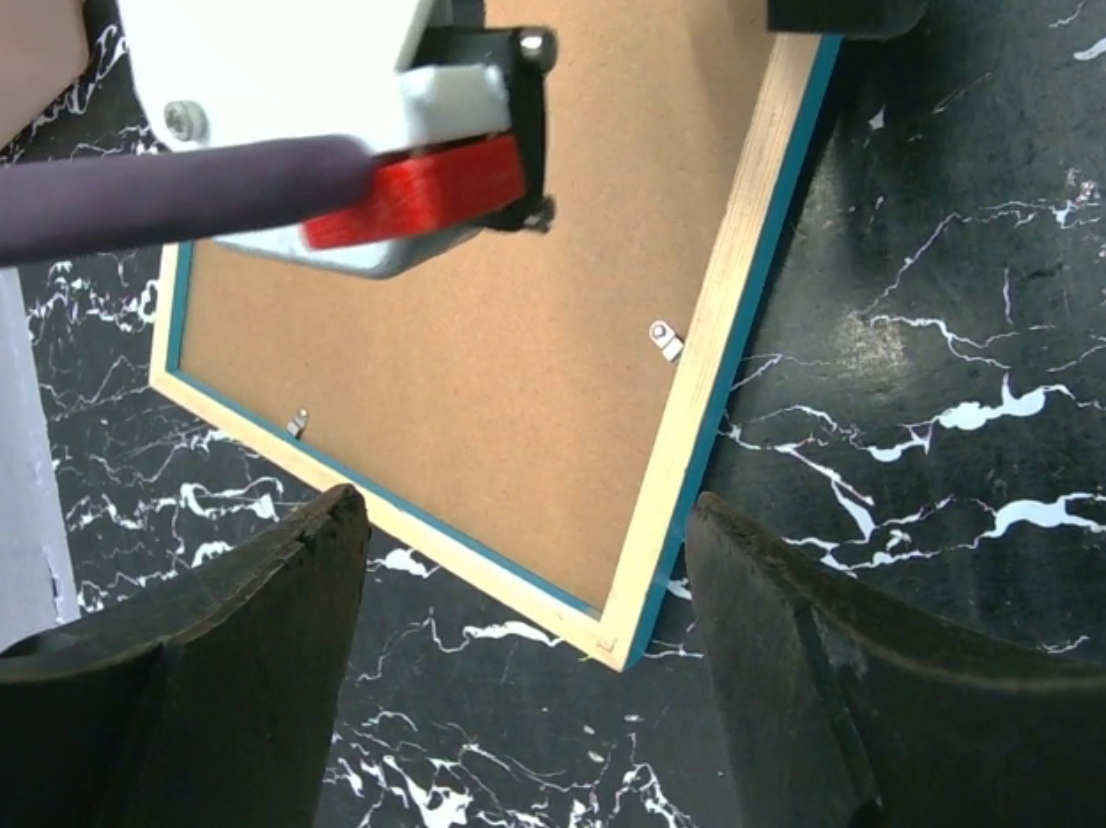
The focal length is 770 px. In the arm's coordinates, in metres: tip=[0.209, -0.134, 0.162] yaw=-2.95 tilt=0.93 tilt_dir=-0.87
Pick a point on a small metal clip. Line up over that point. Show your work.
Small metal clip: pixel (662, 333)
Where the gripper would land: (758, 426)
Gap right in the image ≈ -0.033 m
Gap up in the image ≈ 0.033 m
Image right, in the arm's axes = (cos(yaw), sin(yaw)) = (cos(-2.95), sin(-2.95)) = (-0.982, -0.190)
Image up, in the arm's axes = (-sin(yaw), cos(yaw)) = (0.190, -0.982)
Move = gap right · image right + gap up · image up = -0.033 · (-0.982, -0.190) + 0.033 · (0.190, -0.982) = (0.039, -0.026) m
New position = tip + move = (0.209, -0.134) + (0.039, -0.026) = (0.248, -0.160) m
Length of the move = √(0.039² + (-0.026)²) = 0.047 m
Lined up before moving (within 0.02 m)? 0.047 ≥ 0.02, so no
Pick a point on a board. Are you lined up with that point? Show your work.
Board: pixel (515, 429)
Where the gripper would land: (758, 426)
Gap right in the image ≈ -0.101 m
Gap up in the image ≈ -0.007 m
Image right, in the arm's axes = (cos(yaw), sin(yaw)) = (cos(-2.95), sin(-2.95)) = (-0.982, -0.190)
Image up, in the arm's axes = (-sin(yaw), cos(yaw)) = (0.190, -0.982)
Move = gap right · image right + gap up · image up = -0.101 · (-0.982, -0.190) + (-0.007) · (0.190, -0.982) = (0.098, 0.026) m
New position = tip + move = (0.209, -0.134) + (0.098, 0.026) = (0.307, -0.108) m
Length of the move = √(0.098² + 0.026²) = 0.101 m
Lined up (within 0.02 m)? 0.101 ≥ 0.02, so no
